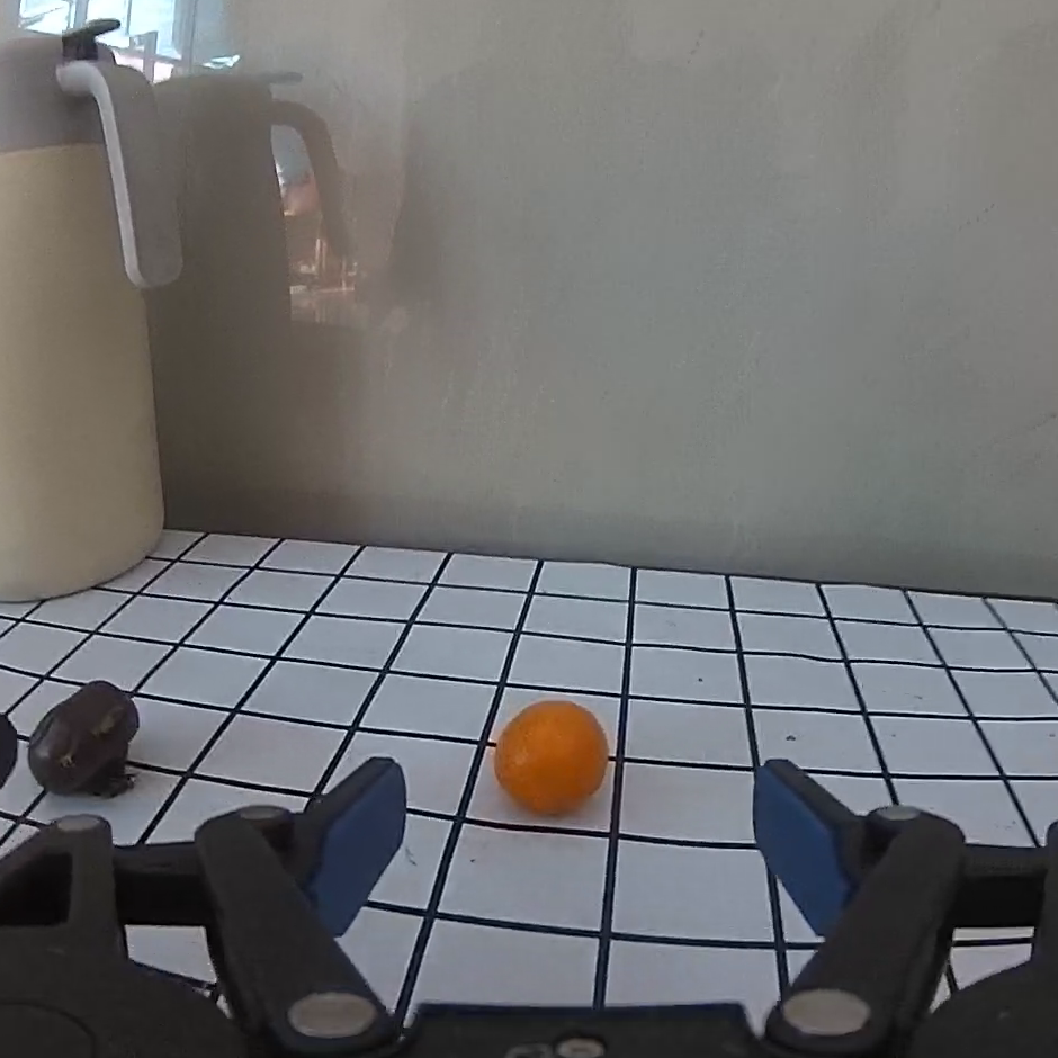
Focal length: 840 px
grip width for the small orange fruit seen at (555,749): 34 mm
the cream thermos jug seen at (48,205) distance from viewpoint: 289 mm
